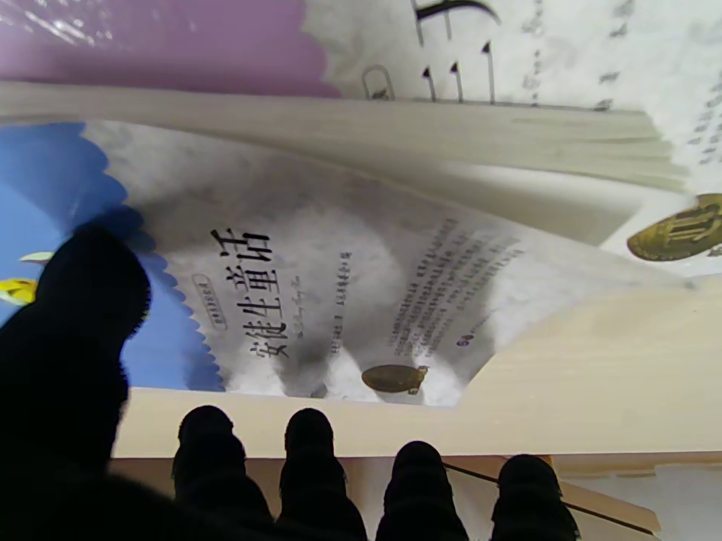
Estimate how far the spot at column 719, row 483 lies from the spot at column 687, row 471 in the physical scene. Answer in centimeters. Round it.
Around 2 centimeters.
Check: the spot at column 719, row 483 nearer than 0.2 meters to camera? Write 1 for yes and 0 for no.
0
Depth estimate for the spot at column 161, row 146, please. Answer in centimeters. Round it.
It's 9 centimeters away.
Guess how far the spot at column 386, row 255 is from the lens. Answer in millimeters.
It's about 114 millimeters away.
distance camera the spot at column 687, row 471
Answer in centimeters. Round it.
Approximately 37 centimeters.
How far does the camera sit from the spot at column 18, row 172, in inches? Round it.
Approximately 4 inches.
